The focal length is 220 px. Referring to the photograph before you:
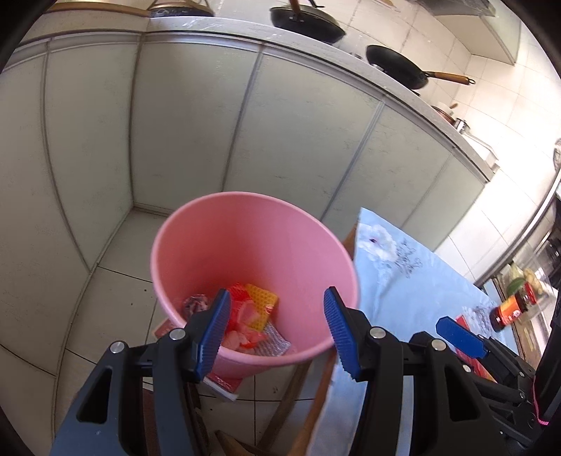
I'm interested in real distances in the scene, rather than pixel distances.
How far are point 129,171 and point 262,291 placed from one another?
688mm

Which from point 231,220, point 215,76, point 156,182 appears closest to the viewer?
point 231,220

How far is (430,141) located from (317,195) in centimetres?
49.0

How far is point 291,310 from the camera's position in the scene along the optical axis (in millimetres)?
337

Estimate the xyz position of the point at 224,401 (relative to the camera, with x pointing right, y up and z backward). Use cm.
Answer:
(-14.7, -43.8, -44.9)

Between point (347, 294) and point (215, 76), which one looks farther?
point (215, 76)

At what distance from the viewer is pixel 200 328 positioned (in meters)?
0.08

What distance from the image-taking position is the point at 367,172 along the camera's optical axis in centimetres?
69.6

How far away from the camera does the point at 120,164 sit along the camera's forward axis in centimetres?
56.0

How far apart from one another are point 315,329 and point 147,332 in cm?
52.1

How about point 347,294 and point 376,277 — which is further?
point 376,277

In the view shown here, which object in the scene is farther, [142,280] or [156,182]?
[156,182]

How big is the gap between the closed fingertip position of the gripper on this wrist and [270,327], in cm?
25.2

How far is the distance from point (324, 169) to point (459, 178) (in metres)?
0.65

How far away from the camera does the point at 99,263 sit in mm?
566

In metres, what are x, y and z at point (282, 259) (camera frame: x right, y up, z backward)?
(0.005, -0.031, -0.332)

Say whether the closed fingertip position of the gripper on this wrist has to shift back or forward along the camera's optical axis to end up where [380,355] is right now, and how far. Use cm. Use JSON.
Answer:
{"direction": "back", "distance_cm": 6.9}

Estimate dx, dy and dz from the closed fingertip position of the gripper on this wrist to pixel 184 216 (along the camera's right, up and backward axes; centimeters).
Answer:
(-10.8, 6.0, -9.9)

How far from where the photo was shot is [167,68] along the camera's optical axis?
1.374 ft

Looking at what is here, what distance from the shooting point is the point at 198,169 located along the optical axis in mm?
675

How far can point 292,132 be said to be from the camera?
0.60 meters

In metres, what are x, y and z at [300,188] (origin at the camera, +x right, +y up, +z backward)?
(0.075, 0.177, -0.745)

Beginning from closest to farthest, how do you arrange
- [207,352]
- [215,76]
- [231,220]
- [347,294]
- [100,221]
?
[207,352] < [347,294] < [231,220] < [215,76] < [100,221]

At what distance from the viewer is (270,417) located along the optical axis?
44.8 centimetres

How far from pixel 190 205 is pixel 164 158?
544mm

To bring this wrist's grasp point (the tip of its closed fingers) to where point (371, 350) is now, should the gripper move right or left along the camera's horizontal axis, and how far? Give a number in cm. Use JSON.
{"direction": "right", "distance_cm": 3.5}

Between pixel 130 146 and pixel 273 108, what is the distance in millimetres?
511
